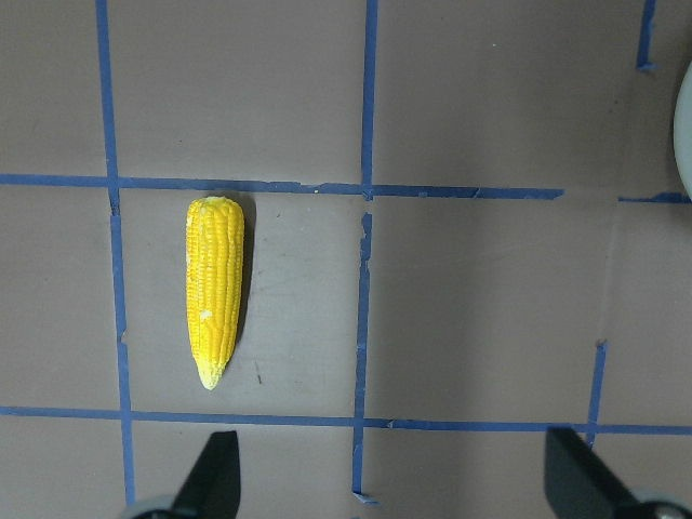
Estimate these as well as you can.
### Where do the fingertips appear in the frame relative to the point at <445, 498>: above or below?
above

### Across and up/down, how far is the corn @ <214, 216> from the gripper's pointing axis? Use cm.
13.0 cm left / 6.5 cm up

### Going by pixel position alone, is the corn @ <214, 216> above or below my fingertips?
above

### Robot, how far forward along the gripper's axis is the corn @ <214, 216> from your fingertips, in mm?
278 mm

